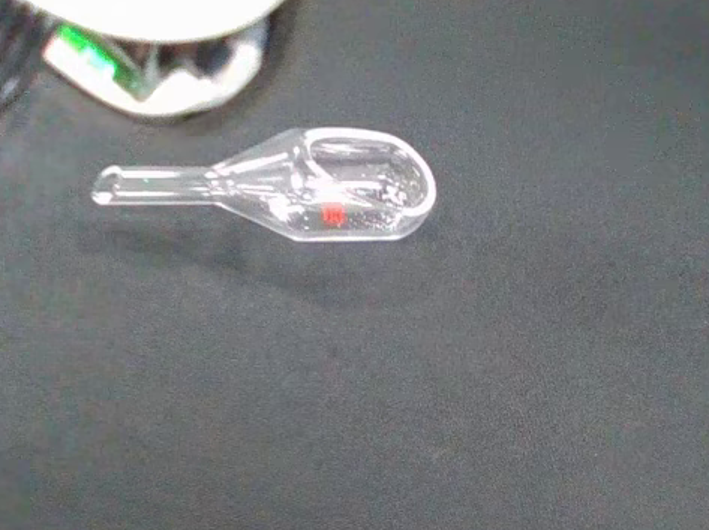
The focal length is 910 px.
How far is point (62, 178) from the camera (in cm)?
29.8
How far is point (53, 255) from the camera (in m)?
0.284
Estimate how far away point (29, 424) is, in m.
0.258
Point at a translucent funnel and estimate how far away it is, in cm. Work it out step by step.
Location: (326, 183)
Edges: (95, 184), (435, 184)
Apparent span = 435 - 95 = 340 px
Actual span ~ 11.2 cm
Distance from the camera = focal length * actual span / apparent span = 910 * 11.2 / 340 = 30.0 cm
